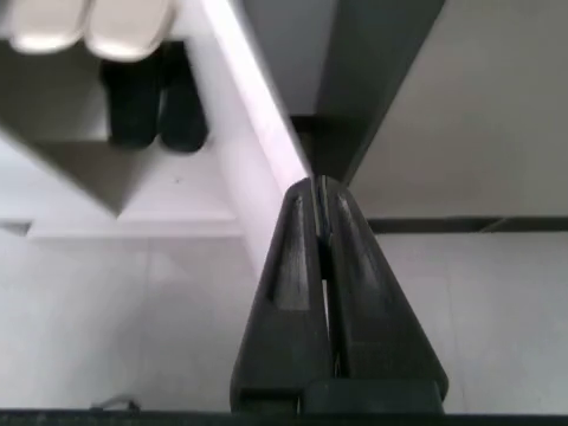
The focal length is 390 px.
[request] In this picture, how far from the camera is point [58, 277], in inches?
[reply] Approximately 36 in
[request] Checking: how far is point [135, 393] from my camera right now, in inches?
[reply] Approximately 34 in
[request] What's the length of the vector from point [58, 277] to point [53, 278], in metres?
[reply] Approximately 0.01 m
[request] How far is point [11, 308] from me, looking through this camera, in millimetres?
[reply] Approximately 910 mm
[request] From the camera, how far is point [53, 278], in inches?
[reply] Approximately 36 in
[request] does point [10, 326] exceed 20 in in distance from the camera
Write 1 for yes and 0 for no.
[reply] 1
